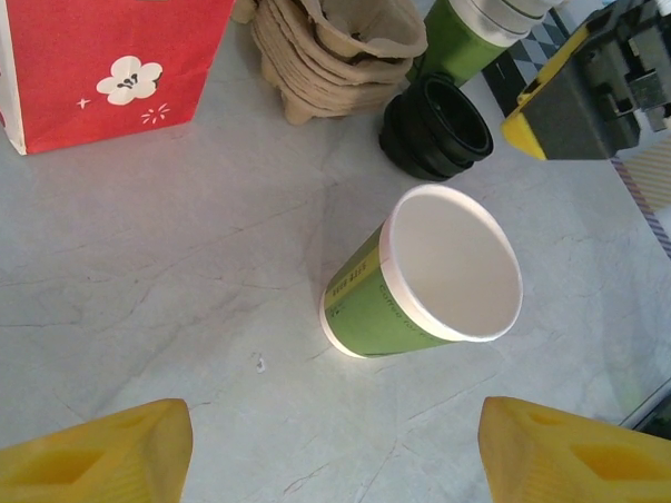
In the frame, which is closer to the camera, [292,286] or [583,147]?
[583,147]

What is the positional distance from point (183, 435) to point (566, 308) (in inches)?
17.16

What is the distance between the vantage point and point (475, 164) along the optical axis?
18.26 inches

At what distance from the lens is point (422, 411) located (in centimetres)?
30.9

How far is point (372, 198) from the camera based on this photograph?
14.60 inches

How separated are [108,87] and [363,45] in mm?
154

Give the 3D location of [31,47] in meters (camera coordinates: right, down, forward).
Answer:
(-0.135, -0.091, 0.192)

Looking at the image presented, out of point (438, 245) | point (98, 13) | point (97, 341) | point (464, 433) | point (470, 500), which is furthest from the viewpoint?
point (464, 433)

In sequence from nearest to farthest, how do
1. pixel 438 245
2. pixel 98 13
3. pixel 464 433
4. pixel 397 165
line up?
pixel 98 13 → pixel 438 245 → pixel 464 433 → pixel 397 165

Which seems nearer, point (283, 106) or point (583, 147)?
point (583, 147)

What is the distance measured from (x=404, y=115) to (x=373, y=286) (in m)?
0.197

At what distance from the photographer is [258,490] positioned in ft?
0.783

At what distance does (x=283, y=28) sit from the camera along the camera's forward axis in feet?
0.963

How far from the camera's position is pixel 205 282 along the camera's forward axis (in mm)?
273

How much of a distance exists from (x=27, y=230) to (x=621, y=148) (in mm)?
334

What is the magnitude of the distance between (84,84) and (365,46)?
0.166 m

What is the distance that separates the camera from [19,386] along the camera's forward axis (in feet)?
0.682

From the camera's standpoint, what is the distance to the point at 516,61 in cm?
51.7

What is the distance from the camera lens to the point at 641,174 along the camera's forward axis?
0.659 metres

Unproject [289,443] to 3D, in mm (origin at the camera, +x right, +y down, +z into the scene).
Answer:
(-27, 114, 257)

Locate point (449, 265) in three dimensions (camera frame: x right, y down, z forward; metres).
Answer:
(0.069, 0.009, 0.267)

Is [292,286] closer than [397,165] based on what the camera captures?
Yes

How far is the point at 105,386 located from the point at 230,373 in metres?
0.067
